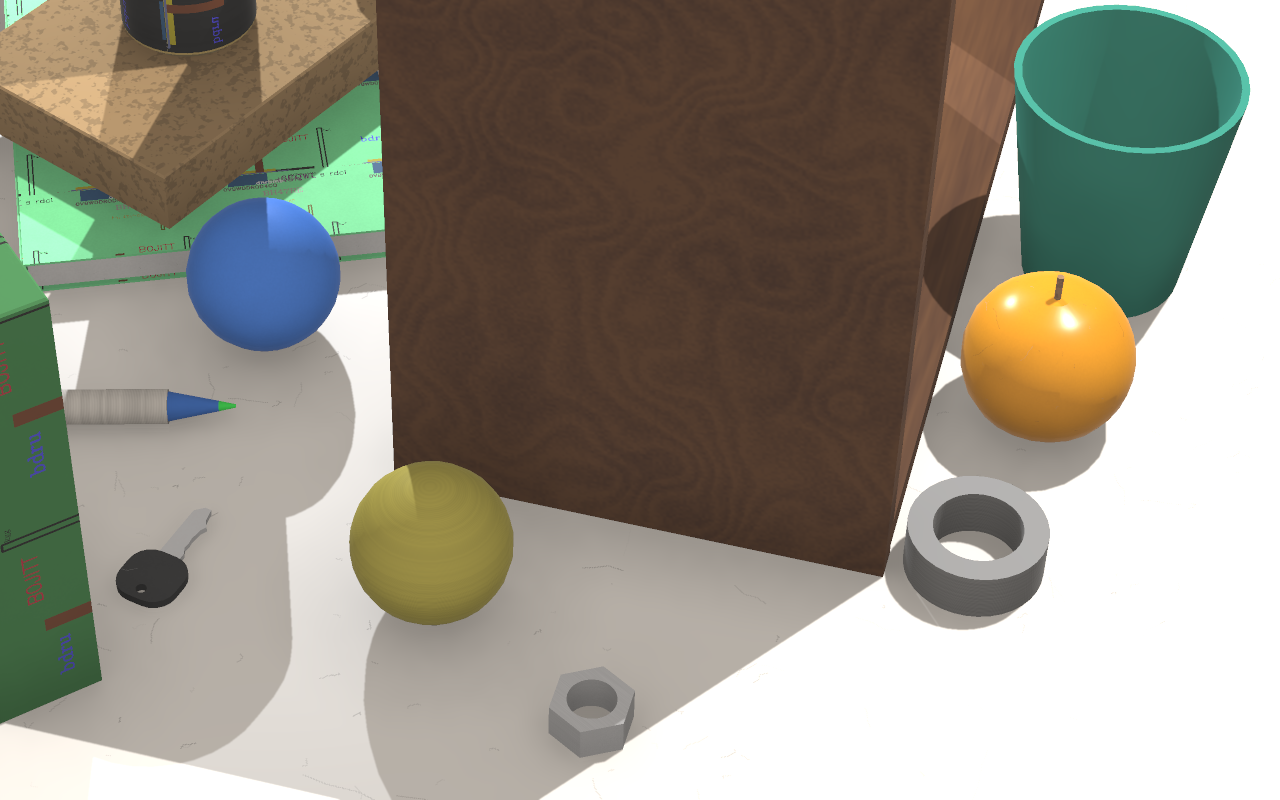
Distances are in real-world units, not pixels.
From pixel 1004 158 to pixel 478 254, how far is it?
0.991 feet

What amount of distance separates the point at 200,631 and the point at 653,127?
0.243 m

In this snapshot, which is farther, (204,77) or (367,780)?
(204,77)

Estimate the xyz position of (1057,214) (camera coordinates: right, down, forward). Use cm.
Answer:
(15.5, -6.9, 118.7)

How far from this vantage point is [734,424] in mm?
1090

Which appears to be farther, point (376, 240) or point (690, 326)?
point (376, 240)

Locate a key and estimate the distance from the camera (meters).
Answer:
[161, 566], 1.114 meters

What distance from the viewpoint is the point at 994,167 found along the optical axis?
4.160 ft

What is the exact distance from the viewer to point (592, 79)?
1.002m

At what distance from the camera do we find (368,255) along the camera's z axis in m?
1.234

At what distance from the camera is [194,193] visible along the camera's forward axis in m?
1.224

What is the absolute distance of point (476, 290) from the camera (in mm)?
1078

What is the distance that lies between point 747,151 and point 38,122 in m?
0.352

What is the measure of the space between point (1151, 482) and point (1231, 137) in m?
0.129

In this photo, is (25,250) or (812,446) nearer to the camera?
(812,446)

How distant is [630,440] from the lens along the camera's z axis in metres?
1.109

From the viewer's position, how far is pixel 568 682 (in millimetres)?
1067

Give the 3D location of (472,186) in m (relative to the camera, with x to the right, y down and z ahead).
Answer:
(-0.055, -0.070, 1.046)
